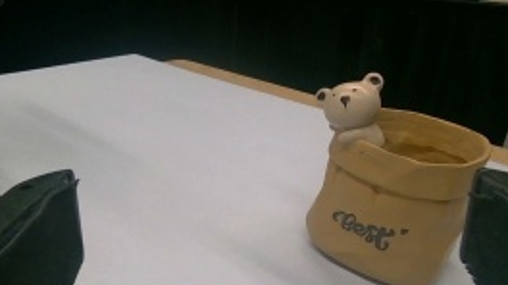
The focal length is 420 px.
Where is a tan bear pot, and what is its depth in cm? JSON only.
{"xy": [387, 210], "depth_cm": 20.8}
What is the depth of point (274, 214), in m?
0.289
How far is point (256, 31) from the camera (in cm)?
166.9
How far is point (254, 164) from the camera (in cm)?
36.1
